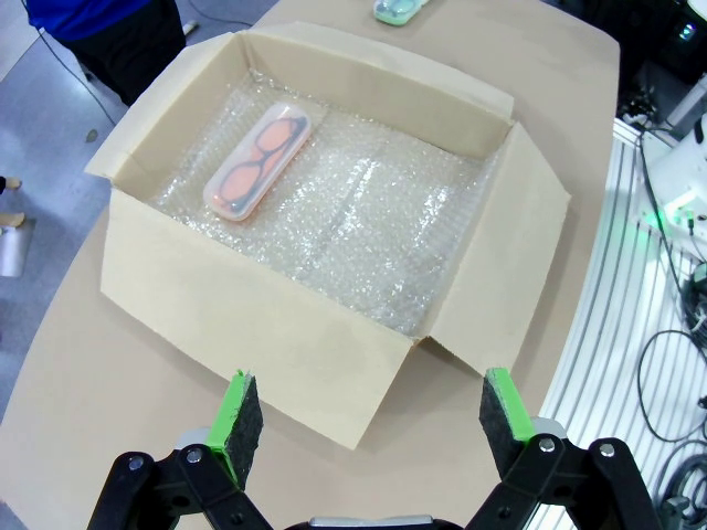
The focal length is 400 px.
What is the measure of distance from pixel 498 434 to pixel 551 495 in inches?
1.14

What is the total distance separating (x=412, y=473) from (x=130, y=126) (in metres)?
0.49

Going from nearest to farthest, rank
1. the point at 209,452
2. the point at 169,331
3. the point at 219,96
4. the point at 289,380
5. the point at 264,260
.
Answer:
1. the point at 209,452
2. the point at 289,380
3. the point at 169,331
4. the point at 264,260
5. the point at 219,96

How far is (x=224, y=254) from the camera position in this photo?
13.44 inches

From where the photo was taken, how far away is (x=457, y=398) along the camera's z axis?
1.291ft

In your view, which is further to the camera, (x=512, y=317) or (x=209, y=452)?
(x=512, y=317)

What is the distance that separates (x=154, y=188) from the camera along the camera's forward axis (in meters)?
0.44

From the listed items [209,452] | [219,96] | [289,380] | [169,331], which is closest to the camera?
[209,452]

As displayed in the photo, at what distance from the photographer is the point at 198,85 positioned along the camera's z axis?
42.4cm

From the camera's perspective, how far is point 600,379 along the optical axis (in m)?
0.53

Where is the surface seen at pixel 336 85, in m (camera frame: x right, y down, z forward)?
(-0.021, -0.230, 0.461)

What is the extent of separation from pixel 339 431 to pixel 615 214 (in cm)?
63.2

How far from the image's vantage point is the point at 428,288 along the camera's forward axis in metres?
0.41

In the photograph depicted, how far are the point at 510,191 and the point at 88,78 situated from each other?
7.824 ft

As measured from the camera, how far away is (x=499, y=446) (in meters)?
0.11

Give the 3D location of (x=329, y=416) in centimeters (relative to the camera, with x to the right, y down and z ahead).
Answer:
(-2.1, 13.3, 35.0)

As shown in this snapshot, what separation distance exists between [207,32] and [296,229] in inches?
76.76

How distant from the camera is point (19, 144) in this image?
5.369ft

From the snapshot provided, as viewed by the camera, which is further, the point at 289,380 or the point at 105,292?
the point at 105,292

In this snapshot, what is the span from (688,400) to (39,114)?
2.96 meters

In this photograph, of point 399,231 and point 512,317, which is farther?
point 399,231

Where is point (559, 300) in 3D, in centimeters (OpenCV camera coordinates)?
(24.1, 3.5, 42.5)

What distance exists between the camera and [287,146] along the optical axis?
0.46 m
